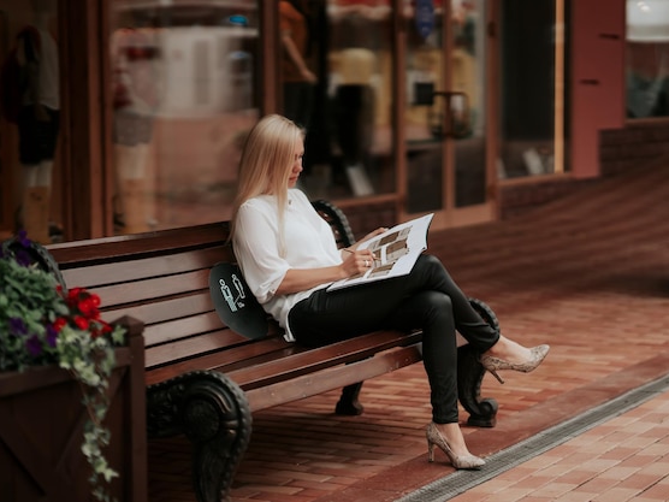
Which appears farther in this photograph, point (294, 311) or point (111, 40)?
point (111, 40)

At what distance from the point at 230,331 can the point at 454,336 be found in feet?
2.81

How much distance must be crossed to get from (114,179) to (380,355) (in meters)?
8.00

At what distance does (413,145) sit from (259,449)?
1321 cm

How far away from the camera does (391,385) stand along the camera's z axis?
40.0 ft

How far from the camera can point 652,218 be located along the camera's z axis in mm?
24878

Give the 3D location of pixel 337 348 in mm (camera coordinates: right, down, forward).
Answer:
(11, 355, 9389)

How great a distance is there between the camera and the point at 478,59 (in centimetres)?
2468

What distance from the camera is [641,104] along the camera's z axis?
2958cm

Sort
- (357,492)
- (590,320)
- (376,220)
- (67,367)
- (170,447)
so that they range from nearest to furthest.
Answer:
(67,367) → (357,492) → (170,447) → (590,320) → (376,220)

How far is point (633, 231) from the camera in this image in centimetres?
2362

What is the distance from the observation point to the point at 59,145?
55.1 ft

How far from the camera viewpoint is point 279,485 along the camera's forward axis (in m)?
9.05

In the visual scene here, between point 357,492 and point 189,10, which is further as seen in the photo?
point 189,10

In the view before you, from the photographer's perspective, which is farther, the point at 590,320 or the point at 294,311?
the point at 590,320

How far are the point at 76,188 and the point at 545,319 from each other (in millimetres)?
3384

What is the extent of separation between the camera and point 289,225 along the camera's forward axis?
965 cm

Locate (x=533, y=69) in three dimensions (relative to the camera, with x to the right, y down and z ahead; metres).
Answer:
(2.01, -1.84, 26.07)

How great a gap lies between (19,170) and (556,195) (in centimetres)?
1119

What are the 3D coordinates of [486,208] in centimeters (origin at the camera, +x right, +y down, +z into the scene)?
(148, -41, 2499)

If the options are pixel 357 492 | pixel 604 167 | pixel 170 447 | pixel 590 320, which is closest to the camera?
pixel 357 492

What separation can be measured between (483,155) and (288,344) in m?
15.3

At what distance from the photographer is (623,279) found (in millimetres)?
18602
